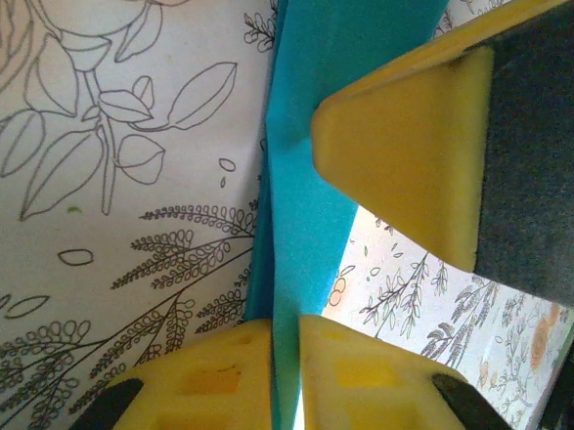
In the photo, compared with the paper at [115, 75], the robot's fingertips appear lower.
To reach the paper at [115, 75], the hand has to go left.
